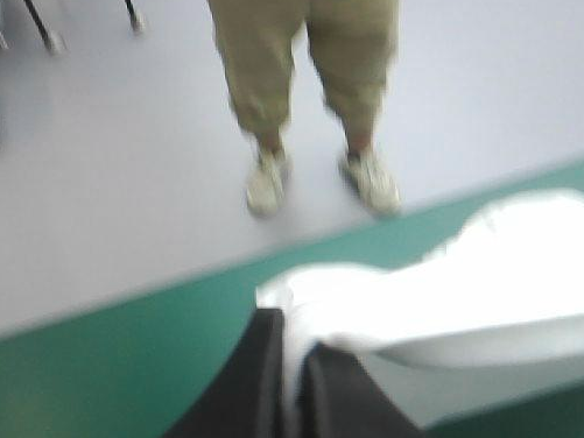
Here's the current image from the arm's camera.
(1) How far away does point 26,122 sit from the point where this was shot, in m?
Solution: 2.1 meters.
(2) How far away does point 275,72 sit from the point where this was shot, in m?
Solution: 1.2 meters.
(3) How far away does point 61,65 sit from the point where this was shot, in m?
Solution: 2.3 meters.
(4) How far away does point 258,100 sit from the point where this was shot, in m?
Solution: 1.3 meters.
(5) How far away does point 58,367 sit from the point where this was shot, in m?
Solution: 0.5 meters.
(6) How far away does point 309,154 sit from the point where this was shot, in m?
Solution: 1.8 meters.
